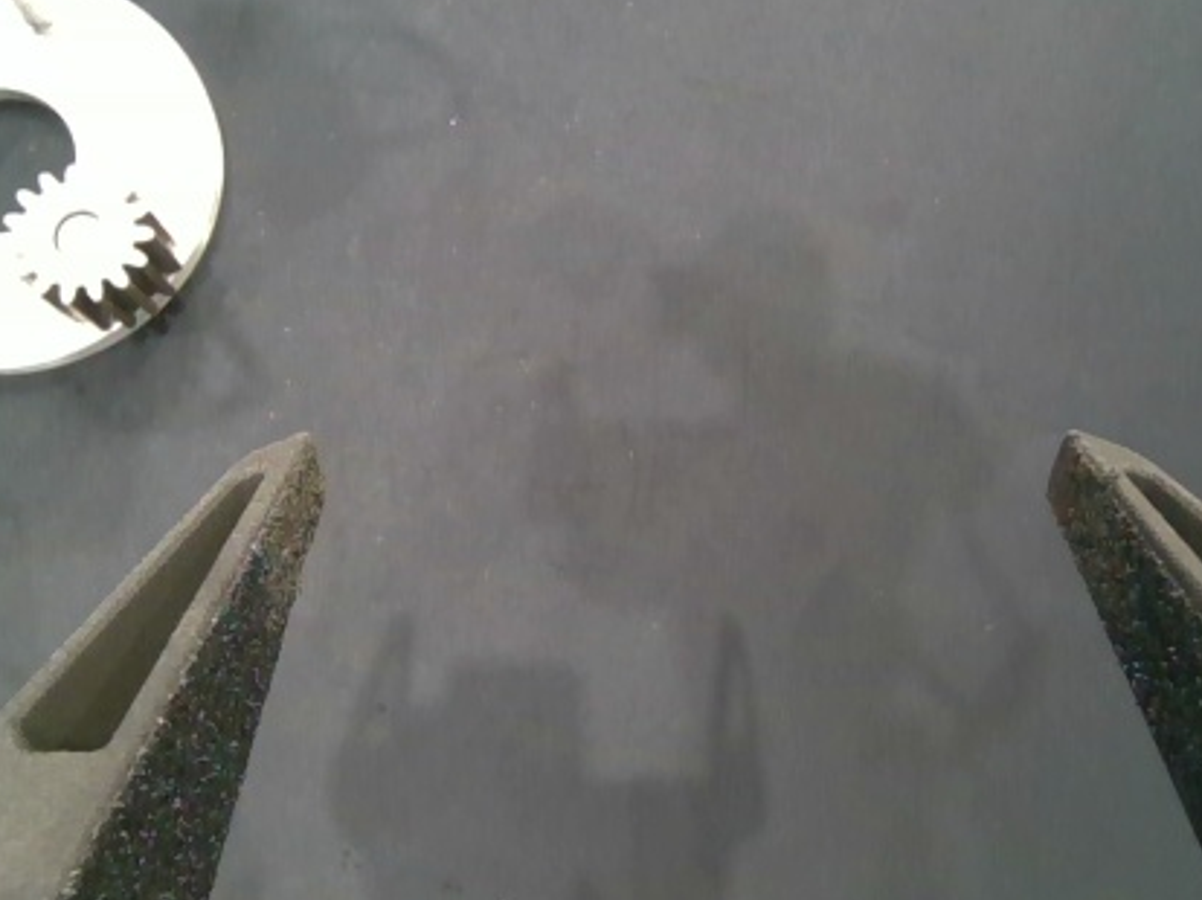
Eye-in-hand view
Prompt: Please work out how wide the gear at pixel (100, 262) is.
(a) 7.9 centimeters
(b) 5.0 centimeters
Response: b

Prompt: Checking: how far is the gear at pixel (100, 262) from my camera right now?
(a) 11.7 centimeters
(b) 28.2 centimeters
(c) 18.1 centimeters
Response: b

